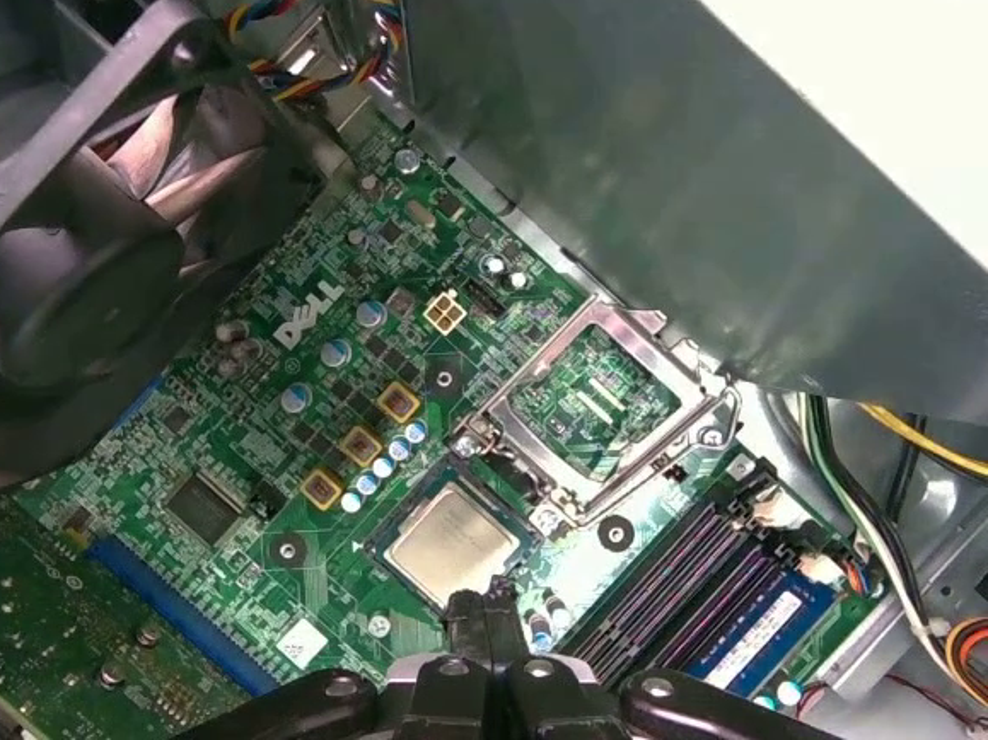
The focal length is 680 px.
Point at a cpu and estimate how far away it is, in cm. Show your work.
Location: (451, 539)
Edge pixels: (416, 587), (485, 511)
Size in pixels = sqrt((485 - 416)**2 + (587 - 511)**2) = 103 px
Actual size ~ 3.3 cm
Distance = focal length * actual size / size in pixels = 680 * 3.3 / 103 = 21.8 cm
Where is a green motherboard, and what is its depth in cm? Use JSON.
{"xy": [238, 433], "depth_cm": 21.7}
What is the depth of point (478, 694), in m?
0.10
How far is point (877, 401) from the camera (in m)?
0.13
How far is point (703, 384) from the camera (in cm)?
19.3
